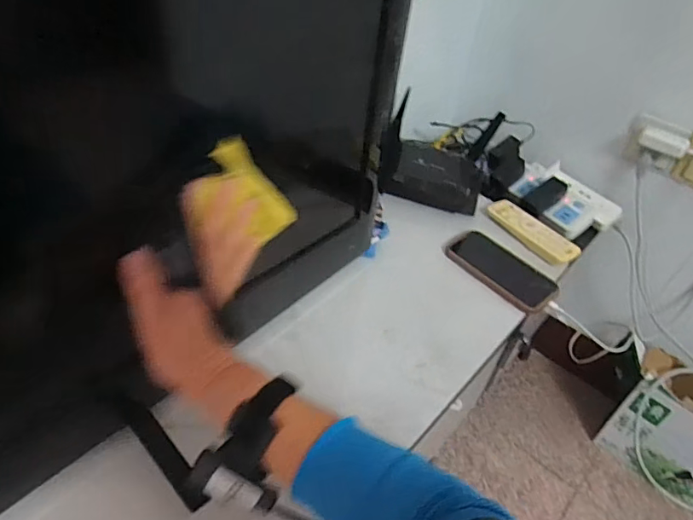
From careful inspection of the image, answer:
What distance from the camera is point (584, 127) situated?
3.353ft

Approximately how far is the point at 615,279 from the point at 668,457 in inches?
14.24

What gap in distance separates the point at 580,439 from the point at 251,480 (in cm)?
89.7

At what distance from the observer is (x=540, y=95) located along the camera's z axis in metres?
1.076

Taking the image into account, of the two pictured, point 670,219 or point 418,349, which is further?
point 670,219

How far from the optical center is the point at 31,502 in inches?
17.38

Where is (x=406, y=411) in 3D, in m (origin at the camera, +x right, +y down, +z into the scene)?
(0.066, 0.167, 0.559)

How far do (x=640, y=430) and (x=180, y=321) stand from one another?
0.940 metres

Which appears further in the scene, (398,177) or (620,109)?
(620,109)

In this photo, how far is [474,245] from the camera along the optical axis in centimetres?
77.7

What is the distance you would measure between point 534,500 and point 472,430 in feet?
0.560

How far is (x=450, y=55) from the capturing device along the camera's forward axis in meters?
1.084

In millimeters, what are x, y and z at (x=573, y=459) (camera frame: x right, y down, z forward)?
(464, 407, 1026)

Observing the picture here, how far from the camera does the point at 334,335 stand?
632 millimetres

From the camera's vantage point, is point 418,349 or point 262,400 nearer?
point 262,400

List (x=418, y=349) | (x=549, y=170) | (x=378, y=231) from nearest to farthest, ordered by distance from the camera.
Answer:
1. (x=418, y=349)
2. (x=378, y=231)
3. (x=549, y=170)

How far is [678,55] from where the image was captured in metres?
0.867

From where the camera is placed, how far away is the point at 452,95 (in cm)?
108.1

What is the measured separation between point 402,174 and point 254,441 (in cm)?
53.8

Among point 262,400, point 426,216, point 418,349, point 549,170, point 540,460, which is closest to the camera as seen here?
point 262,400

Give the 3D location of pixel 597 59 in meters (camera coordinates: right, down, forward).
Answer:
(0.494, -0.394, 0.986)

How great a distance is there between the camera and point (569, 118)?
1.042 meters

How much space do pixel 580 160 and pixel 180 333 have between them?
91.5 cm
